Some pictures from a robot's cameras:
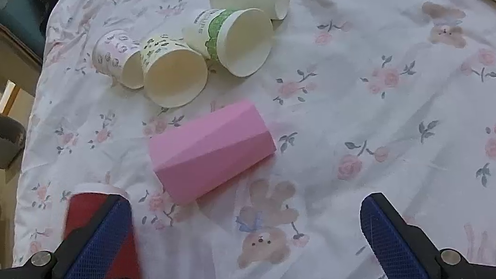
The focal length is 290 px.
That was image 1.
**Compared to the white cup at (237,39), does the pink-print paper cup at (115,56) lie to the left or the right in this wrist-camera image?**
left

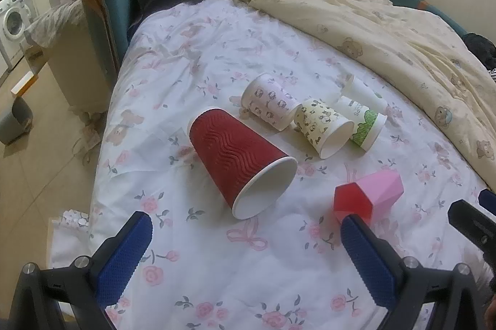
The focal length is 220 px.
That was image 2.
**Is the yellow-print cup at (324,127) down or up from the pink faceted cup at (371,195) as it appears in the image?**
up

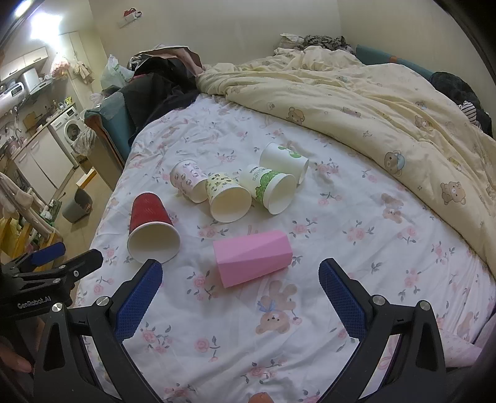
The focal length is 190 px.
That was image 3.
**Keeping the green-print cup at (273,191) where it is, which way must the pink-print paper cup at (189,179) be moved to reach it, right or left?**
right

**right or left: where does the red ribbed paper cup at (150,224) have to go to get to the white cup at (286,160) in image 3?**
right

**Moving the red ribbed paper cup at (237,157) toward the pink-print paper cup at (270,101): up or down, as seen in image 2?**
up

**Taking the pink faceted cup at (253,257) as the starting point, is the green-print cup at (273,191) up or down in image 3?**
up

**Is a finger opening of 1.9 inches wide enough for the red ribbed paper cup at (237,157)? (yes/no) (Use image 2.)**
no

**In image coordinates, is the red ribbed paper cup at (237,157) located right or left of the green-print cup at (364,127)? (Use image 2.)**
left

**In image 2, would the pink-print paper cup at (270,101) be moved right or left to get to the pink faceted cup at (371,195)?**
right

